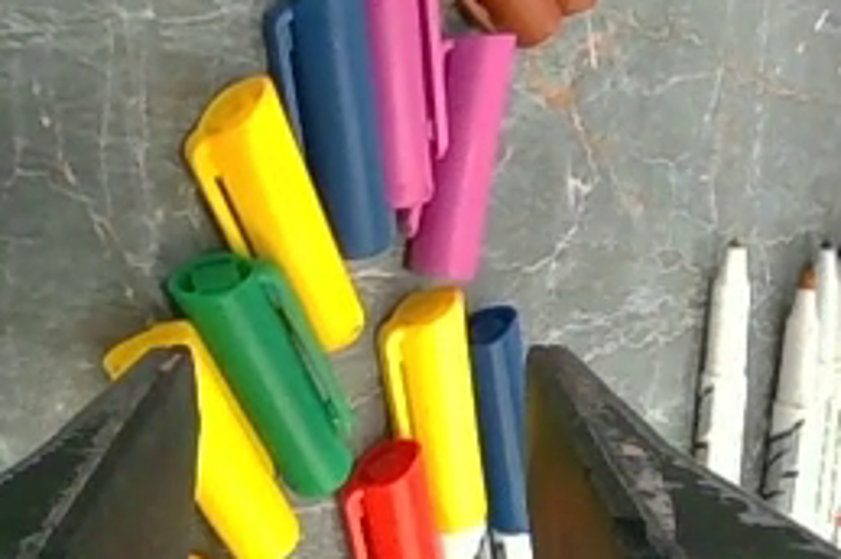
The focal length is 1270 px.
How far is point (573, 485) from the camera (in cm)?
11.0
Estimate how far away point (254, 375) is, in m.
0.175
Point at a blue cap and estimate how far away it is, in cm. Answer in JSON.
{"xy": [491, 329], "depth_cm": 21.8}
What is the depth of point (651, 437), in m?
0.114
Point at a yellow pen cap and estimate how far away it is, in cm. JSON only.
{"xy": [245, 164], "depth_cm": 17.0}
